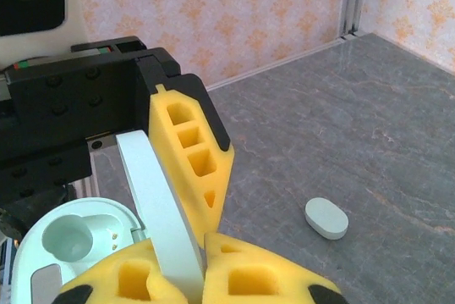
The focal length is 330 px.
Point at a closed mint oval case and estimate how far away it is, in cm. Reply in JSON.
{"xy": [326, 218], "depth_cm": 43.7}
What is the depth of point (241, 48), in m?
0.81
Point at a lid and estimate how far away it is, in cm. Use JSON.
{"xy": [161, 203], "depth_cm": 7.5}
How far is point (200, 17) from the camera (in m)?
0.72
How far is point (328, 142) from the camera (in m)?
0.57
